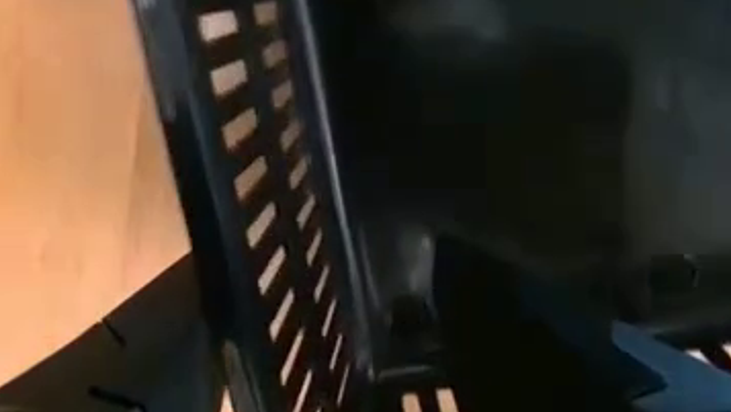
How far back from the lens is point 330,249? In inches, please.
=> 5.0
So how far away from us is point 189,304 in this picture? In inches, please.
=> 3.1
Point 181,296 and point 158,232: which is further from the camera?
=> point 158,232
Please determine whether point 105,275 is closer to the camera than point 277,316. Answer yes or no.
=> no
